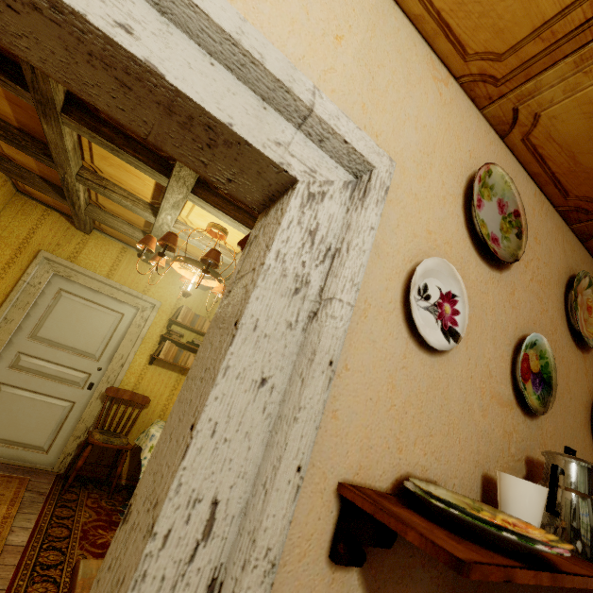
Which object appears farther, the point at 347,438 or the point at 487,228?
the point at 487,228

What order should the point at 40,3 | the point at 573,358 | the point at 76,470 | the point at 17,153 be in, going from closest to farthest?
the point at 40,3
the point at 573,358
the point at 17,153
the point at 76,470

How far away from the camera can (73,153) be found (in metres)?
2.36

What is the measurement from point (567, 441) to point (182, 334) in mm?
4205

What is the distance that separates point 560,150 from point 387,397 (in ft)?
4.18

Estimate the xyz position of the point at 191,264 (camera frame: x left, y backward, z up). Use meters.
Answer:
(0.88, -2.53, 0.26)

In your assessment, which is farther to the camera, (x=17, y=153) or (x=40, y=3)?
(x=17, y=153)

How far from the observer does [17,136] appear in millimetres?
2446

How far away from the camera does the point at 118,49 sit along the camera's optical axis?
1.76ft

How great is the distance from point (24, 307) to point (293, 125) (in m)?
4.46

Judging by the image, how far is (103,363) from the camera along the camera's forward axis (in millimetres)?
4045

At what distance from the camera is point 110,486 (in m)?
3.74

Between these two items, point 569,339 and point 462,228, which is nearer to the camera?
point 462,228

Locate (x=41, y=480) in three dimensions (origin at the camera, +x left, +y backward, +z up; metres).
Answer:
(2.83, -3.35, -2.04)

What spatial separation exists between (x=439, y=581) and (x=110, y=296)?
4.56m

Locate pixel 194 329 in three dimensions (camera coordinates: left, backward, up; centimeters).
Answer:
(149, -440, -48)

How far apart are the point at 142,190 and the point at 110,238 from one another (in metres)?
1.94

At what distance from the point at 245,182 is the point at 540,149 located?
1.27m

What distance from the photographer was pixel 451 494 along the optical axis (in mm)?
770

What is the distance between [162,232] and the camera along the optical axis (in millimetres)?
3128

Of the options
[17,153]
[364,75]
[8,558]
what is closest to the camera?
[364,75]

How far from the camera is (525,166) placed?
133 centimetres

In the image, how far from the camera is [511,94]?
1.11m
